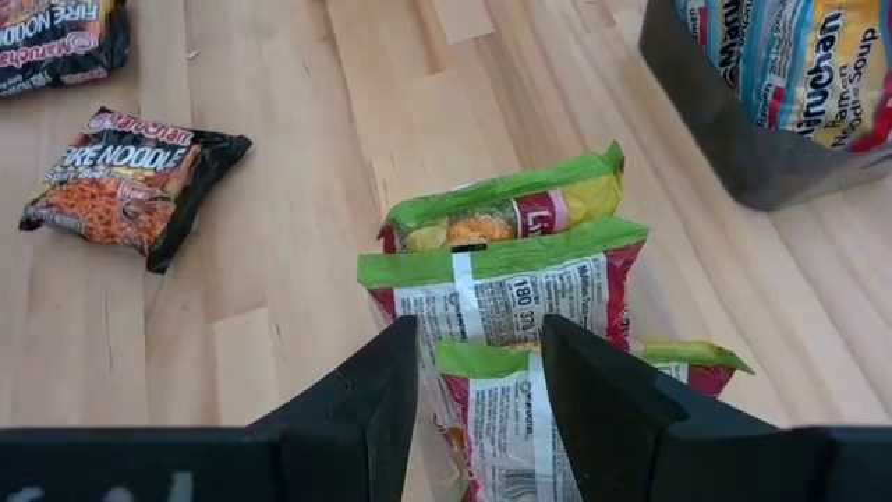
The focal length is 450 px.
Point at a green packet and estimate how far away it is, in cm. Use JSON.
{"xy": [524, 204], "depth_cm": 18.9}
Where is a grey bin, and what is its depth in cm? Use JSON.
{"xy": [775, 169], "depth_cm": 26.6}
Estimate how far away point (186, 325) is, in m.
0.320
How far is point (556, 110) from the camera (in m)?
0.351
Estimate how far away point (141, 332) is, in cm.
32.1
